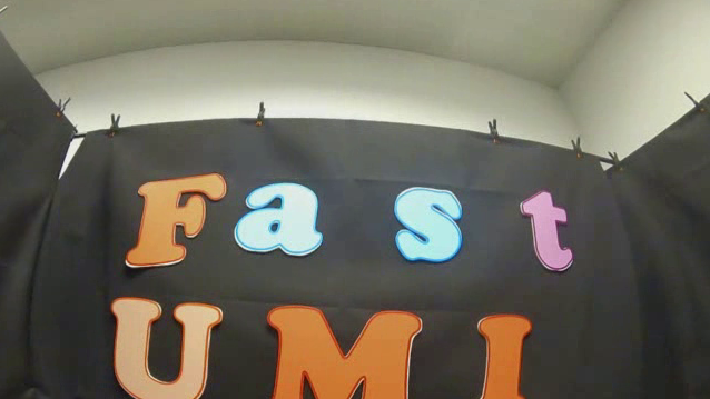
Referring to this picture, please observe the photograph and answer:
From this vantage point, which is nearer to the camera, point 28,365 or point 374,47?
point 28,365

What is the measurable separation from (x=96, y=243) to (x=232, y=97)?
154.4cm

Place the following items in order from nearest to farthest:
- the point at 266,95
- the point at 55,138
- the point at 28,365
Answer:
1. the point at 28,365
2. the point at 55,138
3. the point at 266,95

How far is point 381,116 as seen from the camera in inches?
82.60

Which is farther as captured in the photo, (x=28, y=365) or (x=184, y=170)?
(x=184, y=170)

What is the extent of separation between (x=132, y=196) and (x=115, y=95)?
1.732 meters

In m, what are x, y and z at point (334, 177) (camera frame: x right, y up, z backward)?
(-0.053, 0.068, -0.948)

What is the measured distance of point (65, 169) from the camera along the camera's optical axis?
3.006ft

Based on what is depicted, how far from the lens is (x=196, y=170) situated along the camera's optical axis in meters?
0.953

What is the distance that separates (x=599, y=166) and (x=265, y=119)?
111.0 centimetres

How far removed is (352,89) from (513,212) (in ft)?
5.219

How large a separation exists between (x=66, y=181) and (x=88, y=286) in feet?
1.361

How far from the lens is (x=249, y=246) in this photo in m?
0.820

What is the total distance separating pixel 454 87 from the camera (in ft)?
7.530

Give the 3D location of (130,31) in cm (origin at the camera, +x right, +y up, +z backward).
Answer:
(-159.3, 159.6, -206.0)

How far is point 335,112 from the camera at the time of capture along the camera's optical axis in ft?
6.846

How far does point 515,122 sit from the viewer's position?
7.267 ft

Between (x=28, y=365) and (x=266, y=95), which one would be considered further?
(x=266, y=95)

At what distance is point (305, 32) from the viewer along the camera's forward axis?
7.743ft

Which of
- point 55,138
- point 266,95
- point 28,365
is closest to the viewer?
point 28,365

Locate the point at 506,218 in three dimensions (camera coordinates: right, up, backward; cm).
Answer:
(40.4, -4.0, -88.9)

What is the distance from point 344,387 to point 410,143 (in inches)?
29.80

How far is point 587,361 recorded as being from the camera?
64.1 cm
